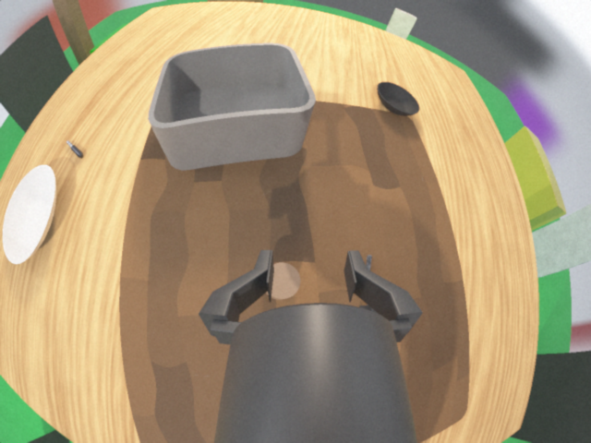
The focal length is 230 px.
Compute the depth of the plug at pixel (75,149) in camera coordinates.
Around 22 centimeters
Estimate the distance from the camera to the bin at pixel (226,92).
Around 30 centimeters
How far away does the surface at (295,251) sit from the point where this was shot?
Around 24 centimeters
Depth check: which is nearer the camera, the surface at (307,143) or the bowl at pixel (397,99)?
The surface at (307,143)
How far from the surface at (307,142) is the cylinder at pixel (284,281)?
Around 19 centimeters
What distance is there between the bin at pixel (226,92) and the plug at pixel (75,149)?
Around 26 centimeters
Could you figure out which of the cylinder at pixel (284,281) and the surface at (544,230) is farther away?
The surface at (544,230)
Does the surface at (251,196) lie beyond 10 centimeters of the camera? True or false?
True
